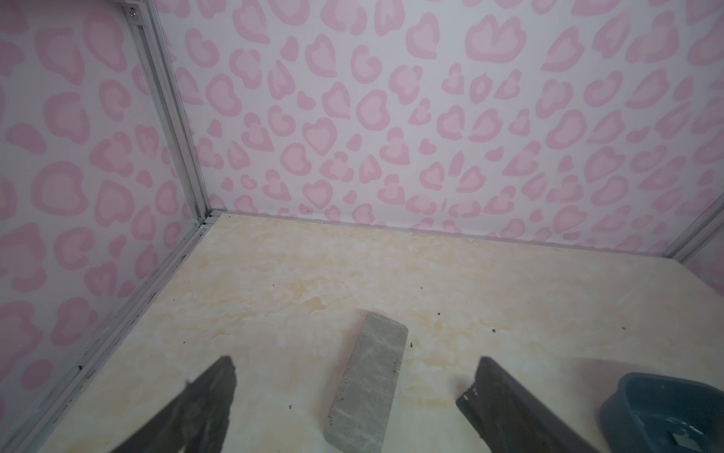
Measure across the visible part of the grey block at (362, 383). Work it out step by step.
True span ≈ 6.6 cm
Edge pixels: (342, 378), (394, 391)
Apparent span = √((394 − 342)² + (391 − 378)²) = 54 px
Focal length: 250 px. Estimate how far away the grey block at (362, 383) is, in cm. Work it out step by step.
Distance from the camera = focal length × true span ÷ apparent span = 250 × 6.6 ÷ 54 = 30.6 cm
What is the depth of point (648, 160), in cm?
53.0
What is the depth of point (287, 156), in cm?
56.9
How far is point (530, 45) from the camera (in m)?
0.440
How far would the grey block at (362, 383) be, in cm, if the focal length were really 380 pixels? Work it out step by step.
Distance from the camera = focal length × true span ÷ apparent span = 380 × 6.6 ÷ 54 = 46.4 cm
